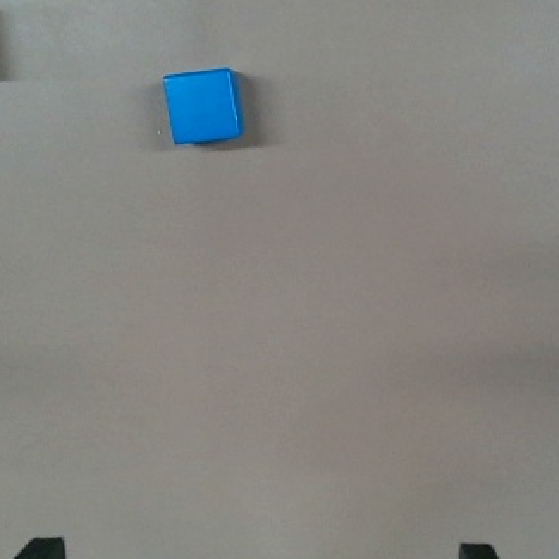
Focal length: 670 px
To center on the blue block near (203, 98), the arm must translate left.
In my own camera frame, to point at the blue block near (203, 98) I have to go up.
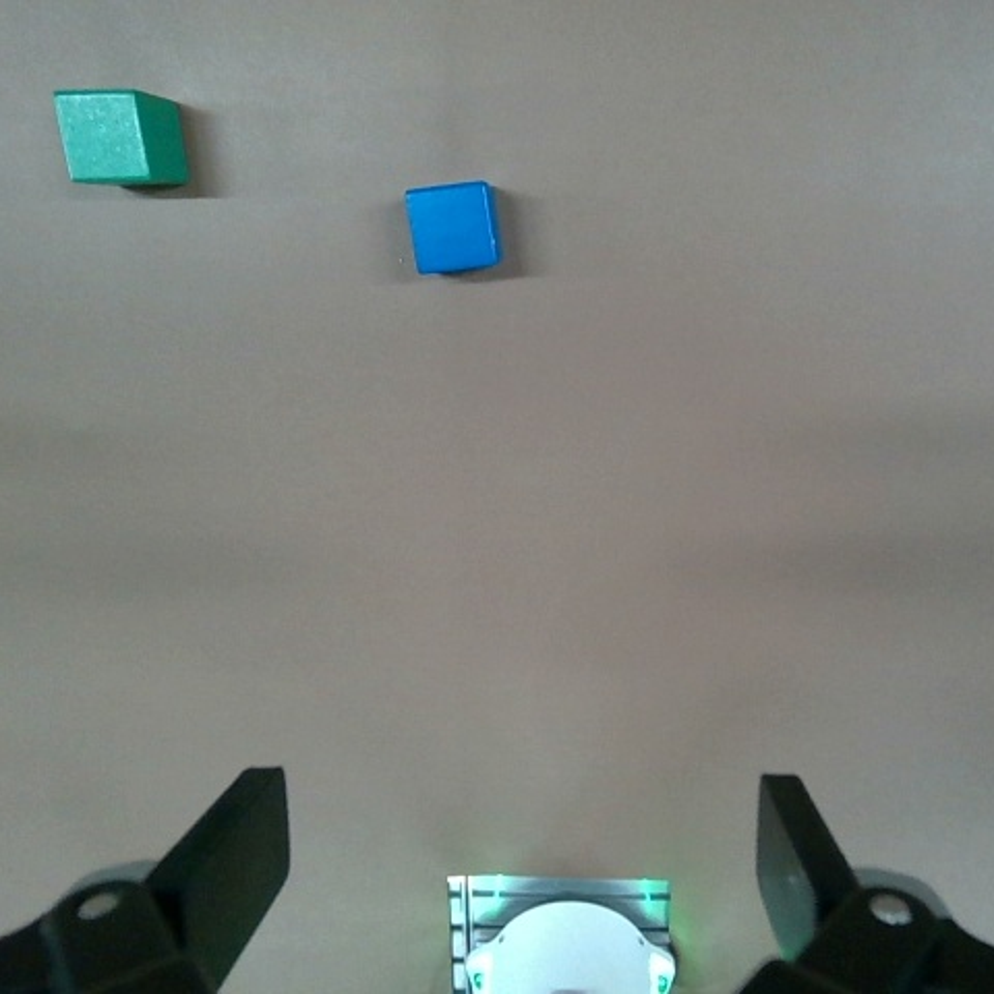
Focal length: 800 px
To center on the blue block near (452, 218), the arm must translate left.
In my own camera frame, to point at the blue block near (452, 218) I have to go up.
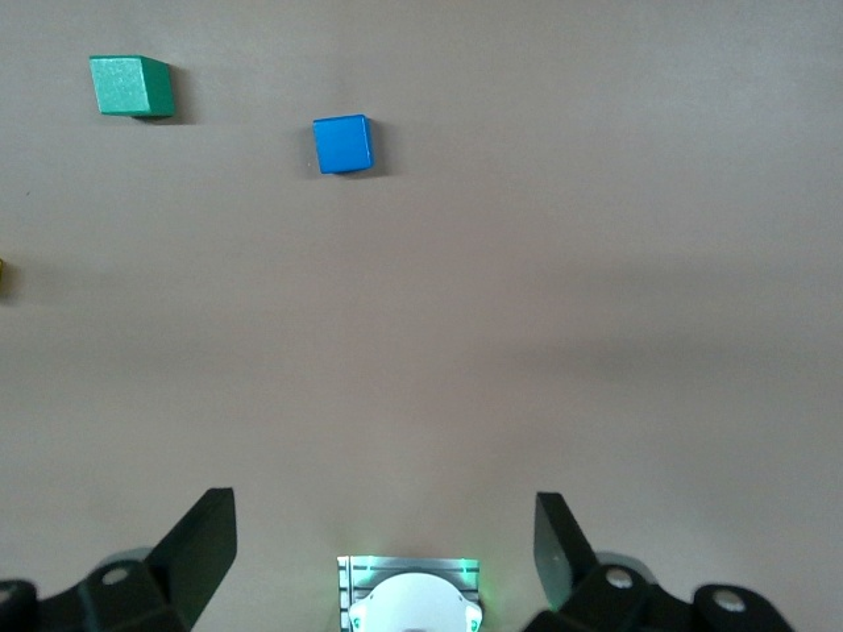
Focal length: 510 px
To center on the blue block near (344, 138), the arm must translate left.
In my own camera frame, to point at the blue block near (344, 138) I have to go up.
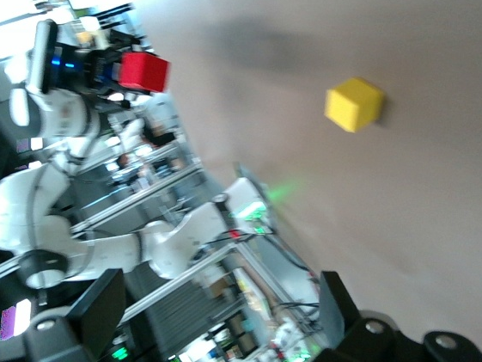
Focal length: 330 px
To center on the red block near (143, 71), the arm must translate left.
In my own camera frame, to point at the red block near (143, 71) I have to go up.
